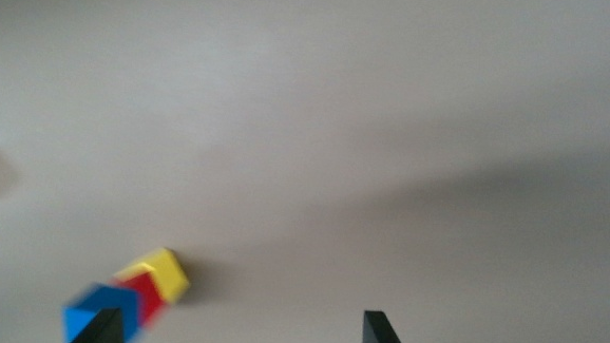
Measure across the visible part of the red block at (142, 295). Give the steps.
True span: about 5.1 cm
Opposite edges: (131, 278), (157, 316)
Span in the image = sqrt((157 - 131)^2 + (316 - 278)^2) = 46 px
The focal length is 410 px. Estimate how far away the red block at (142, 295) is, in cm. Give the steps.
Distance = focal length * true span / span in the image = 410 * 5.1 / 46 = 45.5 cm
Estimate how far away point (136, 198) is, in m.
0.493
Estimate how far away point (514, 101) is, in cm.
39.1
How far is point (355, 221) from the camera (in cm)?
44.7
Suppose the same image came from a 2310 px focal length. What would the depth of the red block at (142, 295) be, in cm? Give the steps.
Distance = focal length * true span / span in the image = 2310 * 5.1 / 46 = 256.1 cm
